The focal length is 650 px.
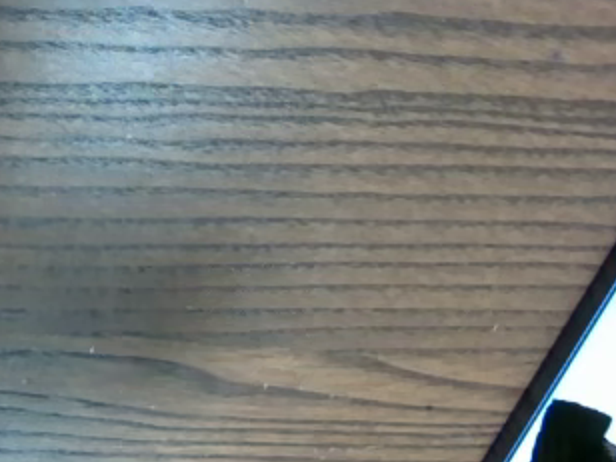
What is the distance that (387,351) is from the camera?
0.703 ft

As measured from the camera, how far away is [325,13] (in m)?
0.176

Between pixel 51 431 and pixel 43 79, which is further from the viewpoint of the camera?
pixel 51 431

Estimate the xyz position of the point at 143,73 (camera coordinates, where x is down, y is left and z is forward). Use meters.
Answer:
(-0.039, 0.041, 0.158)

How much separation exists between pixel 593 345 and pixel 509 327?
1.25 inches

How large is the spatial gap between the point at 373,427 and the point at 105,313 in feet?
0.329

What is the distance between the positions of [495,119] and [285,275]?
0.080 m

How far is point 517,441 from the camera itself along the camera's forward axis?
0.242 meters

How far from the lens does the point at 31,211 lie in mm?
153

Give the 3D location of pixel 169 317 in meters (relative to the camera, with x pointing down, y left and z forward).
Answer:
(0.024, 0.039, 0.177)

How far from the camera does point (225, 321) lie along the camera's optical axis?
0.185 meters

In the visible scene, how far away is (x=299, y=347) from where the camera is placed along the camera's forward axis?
0.653 ft

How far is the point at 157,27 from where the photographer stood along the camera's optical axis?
0.514 ft

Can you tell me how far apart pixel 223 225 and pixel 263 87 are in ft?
0.126

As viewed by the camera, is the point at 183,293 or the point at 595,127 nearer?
the point at 183,293

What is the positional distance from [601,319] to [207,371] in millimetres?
140

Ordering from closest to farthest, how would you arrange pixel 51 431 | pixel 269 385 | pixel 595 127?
pixel 51 431, pixel 269 385, pixel 595 127

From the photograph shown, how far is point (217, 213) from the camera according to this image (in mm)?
176

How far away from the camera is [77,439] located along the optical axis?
173mm

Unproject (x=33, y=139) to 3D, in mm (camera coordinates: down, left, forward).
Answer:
(-22, 67, 149)

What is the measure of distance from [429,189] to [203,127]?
75mm

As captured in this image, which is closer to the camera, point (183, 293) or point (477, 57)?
point (183, 293)

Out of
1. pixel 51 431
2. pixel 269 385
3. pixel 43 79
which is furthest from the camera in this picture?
pixel 269 385
